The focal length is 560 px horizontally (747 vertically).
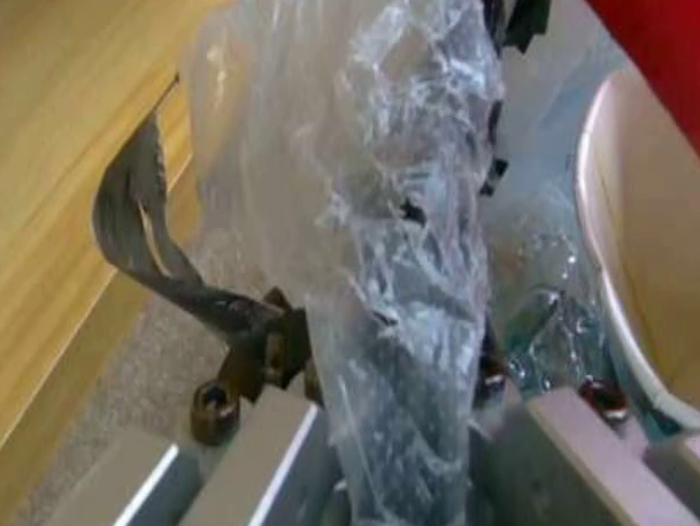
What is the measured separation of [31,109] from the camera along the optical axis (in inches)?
14.65

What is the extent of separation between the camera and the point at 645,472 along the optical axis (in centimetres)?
8.4

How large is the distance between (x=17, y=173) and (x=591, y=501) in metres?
0.38

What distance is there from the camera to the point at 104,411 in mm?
396

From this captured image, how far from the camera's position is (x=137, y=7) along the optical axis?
0.43 m

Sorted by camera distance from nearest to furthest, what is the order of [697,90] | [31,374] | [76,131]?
[697,90] → [31,374] → [76,131]

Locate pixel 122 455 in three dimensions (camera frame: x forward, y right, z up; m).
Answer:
(0.086, -0.036, -0.022)

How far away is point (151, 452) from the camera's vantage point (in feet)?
0.28

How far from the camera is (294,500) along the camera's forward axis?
8.7cm

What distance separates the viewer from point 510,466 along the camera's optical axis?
100 mm

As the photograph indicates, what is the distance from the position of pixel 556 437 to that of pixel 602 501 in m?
0.01

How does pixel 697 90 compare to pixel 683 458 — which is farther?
pixel 697 90

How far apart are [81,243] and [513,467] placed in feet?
1.05

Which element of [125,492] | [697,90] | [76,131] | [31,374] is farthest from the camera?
[76,131]

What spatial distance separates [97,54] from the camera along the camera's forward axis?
1.324 feet

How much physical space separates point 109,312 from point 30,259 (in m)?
0.06

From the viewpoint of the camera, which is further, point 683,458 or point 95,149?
point 95,149

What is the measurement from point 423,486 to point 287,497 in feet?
0.09

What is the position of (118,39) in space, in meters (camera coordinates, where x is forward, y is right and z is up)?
(0.415, -0.177, 0.128)

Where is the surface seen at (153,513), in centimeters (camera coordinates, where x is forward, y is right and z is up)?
(8.2, -2.9, -2.8)

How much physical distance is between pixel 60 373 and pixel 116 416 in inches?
2.89

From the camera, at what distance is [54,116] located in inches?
14.77
